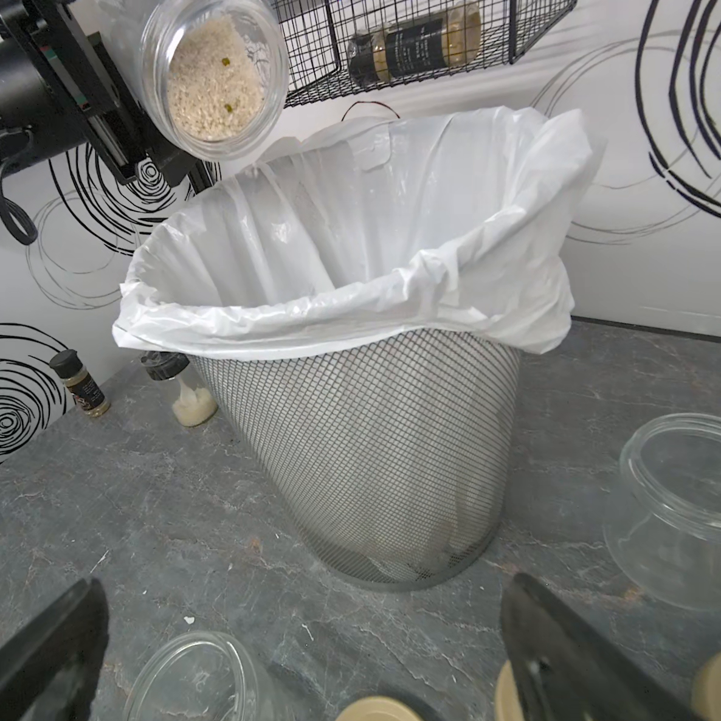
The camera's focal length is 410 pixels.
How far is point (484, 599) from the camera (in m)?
0.322
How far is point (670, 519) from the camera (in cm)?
24.3
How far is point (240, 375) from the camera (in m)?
0.204
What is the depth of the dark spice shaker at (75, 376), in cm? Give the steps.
Physical size ≈ 11.2 cm
Endpoints: (59, 353), (102, 414)
Size in pixels = √((102 - 59)² + (414 - 353)²) = 75 px
Distance = focal length · physical size / size in pixels = 410 · 11.2 / 75 = 61.2 cm
